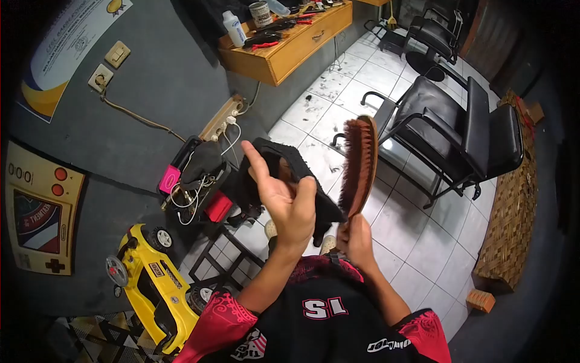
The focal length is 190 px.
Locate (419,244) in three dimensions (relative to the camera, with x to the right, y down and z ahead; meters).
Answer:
(0.977, 0.431, 1.056)

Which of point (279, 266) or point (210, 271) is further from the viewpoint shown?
point (210, 271)

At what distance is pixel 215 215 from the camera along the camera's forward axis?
1.060m

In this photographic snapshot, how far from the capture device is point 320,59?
1396mm

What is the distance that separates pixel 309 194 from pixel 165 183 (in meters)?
0.836

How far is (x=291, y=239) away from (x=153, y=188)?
38.14 inches

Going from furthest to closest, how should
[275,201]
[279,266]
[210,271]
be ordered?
[210,271]
[279,266]
[275,201]

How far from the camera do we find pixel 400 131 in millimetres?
754

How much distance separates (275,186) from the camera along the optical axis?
0.222 m

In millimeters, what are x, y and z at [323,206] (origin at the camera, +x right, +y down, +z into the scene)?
(49, 27, 242)

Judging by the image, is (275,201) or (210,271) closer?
(275,201)

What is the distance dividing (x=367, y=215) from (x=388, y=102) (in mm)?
849

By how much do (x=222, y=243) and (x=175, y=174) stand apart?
0.807 meters

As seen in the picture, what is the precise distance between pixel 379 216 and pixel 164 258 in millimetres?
1316

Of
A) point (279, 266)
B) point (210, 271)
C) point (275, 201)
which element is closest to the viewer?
point (275, 201)

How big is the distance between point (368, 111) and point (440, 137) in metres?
0.823

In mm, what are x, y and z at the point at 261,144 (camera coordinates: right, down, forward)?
(-33, -54, 239)

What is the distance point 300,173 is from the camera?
0.224 metres

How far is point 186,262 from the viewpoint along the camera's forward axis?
4.609ft

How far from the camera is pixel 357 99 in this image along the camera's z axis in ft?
4.702

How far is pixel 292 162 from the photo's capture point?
22.4 centimetres

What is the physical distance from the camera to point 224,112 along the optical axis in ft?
2.925
